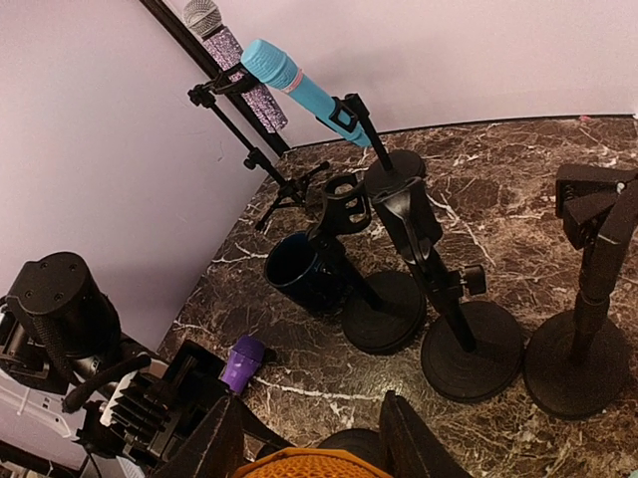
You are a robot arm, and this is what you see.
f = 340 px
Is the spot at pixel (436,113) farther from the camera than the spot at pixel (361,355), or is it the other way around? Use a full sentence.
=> Of the spot at pixel (436,113) and the spot at pixel (361,355), the more distant from the viewpoint is the spot at pixel (436,113).
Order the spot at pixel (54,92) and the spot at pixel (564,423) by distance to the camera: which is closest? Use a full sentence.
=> In the comparison between the spot at pixel (54,92) and the spot at pixel (564,423), the closer to the camera is the spot at pixel (564,423).
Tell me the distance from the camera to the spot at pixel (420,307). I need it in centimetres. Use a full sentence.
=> Looking through the camera, the spot at pixel (420,307) is about 37.6 cm away.
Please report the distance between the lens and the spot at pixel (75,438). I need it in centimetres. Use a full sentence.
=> Relative to the camera, the spot at pixel (75,438) sits at a depth of 36.7 cm.
